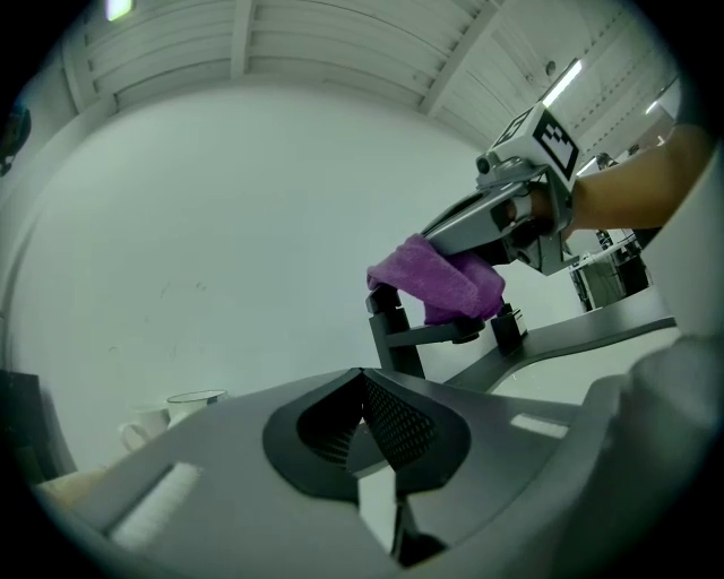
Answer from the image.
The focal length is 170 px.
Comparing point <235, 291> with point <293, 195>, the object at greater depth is point <293, 195>.
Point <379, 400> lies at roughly 83 millimetres from the camera.
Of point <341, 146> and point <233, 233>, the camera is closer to point <233, 233>.
